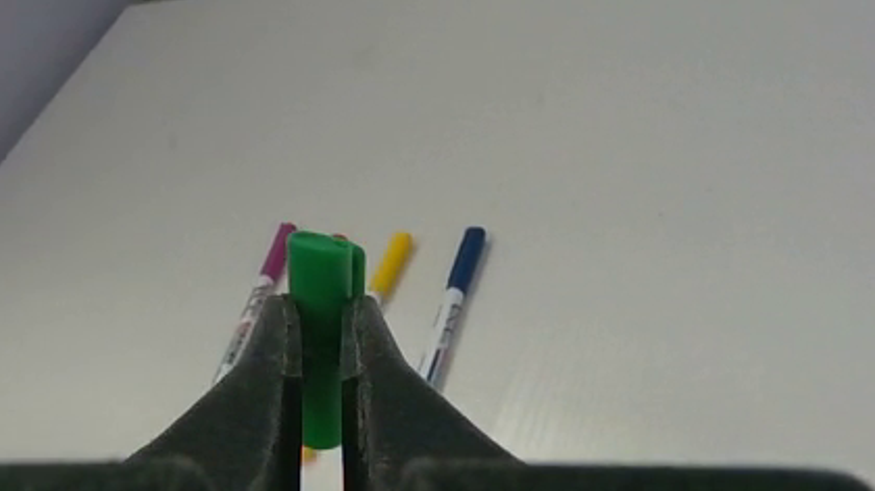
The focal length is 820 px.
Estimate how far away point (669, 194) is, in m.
0.427
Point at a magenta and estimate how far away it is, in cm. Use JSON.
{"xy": [269, 263], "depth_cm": 52.2}
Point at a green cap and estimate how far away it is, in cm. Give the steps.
Location: (317, 306)
Endpoints: (327, 234), (327, 448)
Size in pixels = 448 - 234 = 214 px
Actual size ≈ 3.6 cm
Depth = focal length * actual size / size in pixels = 820 * 3.6 / 214 = 13.8 cm
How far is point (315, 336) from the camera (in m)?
0.130
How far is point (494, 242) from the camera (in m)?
0.459
